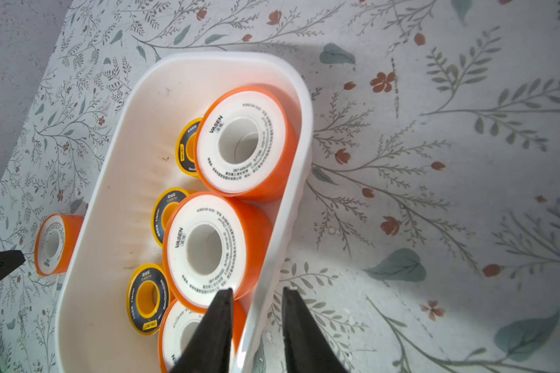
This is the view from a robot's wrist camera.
Prompt: If the camera pans left, does the black-faced rolls leave the frame later or earlier than whatever is at the centre right now?
Response: later

Prompt: Bucketing x into two bins where bin 0 is the right half, which does the black-faced rolls fall in, column 0 or column 1?
Response: column 1

